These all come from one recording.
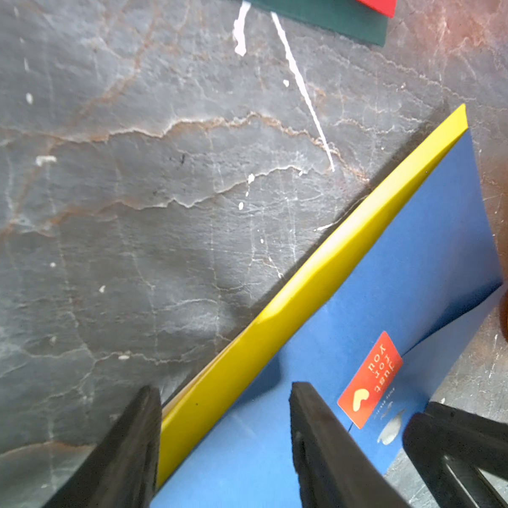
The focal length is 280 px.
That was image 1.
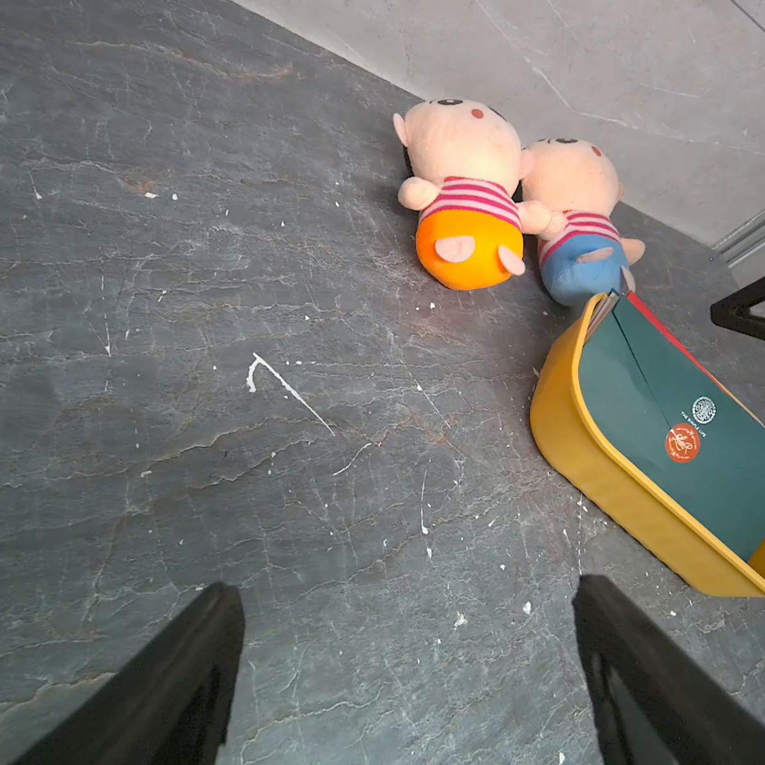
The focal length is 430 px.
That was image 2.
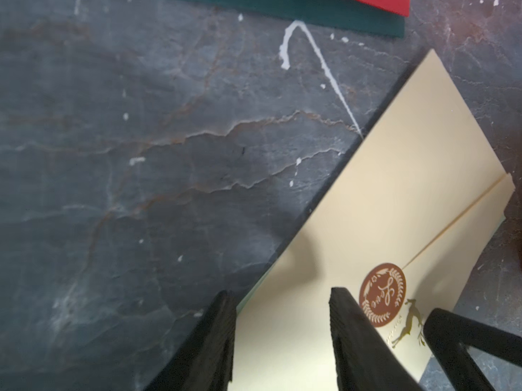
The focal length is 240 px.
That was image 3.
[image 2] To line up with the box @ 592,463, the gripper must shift right.
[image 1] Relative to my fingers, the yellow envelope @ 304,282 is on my right.
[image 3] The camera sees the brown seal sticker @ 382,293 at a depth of 13 cm.
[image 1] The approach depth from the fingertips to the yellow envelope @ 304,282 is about 4 cm.
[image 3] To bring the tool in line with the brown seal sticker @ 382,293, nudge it right.
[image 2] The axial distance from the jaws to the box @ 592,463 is 18 cm.
